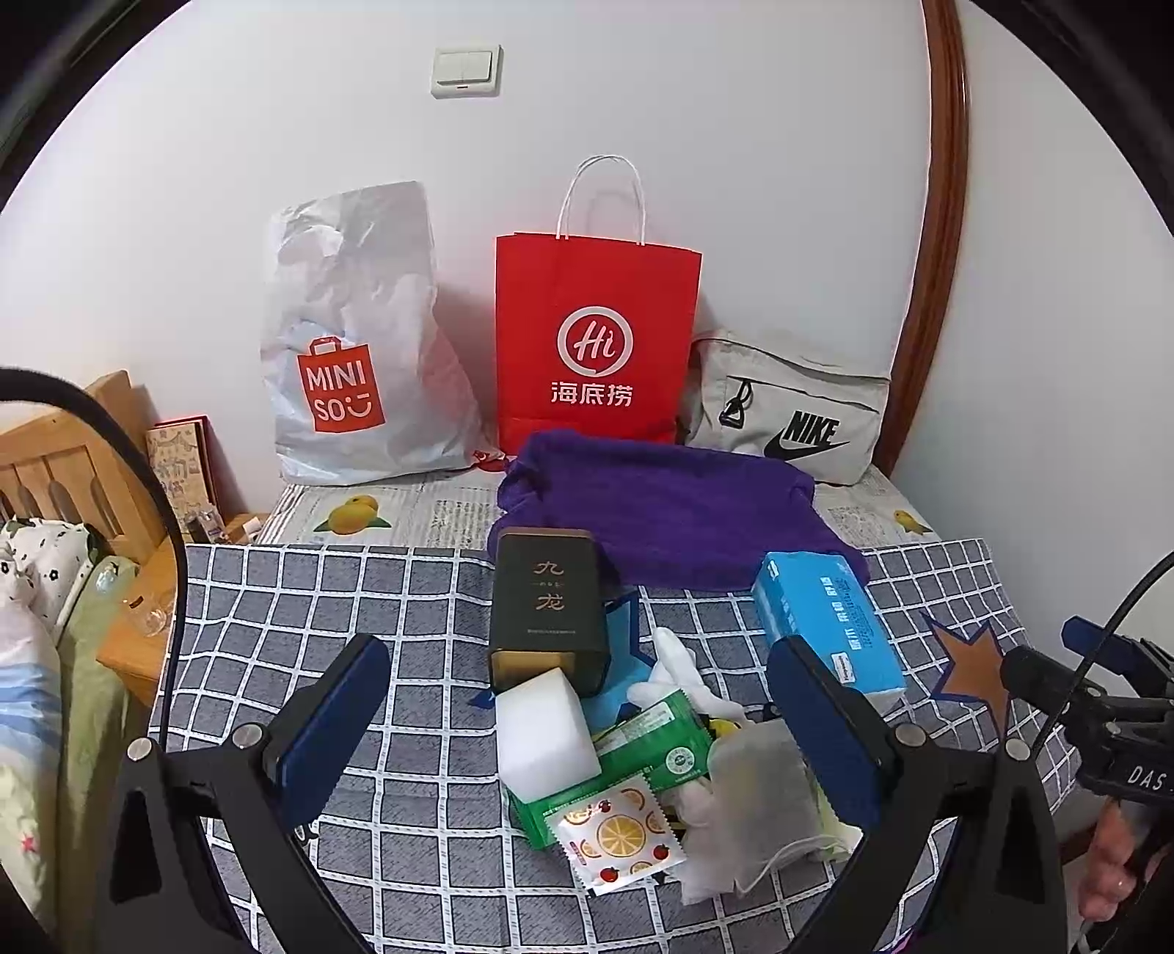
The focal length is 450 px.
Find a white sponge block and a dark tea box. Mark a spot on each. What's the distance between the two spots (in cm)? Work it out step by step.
White sponge block: pixel (544, 740), depth ≈ 22.4 cm
Dark tea box: pixel (548, 604), depth ≈ 30.4 cm
Offset in the image plane ≈ 6.1 cm
Depth offset = 30.4 − 22.4 = 8.0 cm
Total distance = √(offset in the image plane² + depth offset²) = √(6.1² + 8.0²) = 10.1 cm
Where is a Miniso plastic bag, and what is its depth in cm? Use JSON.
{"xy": [368, 389], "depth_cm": 40.1}
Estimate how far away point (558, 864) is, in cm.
20.8
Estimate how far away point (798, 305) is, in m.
0.622
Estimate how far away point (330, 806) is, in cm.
21.1
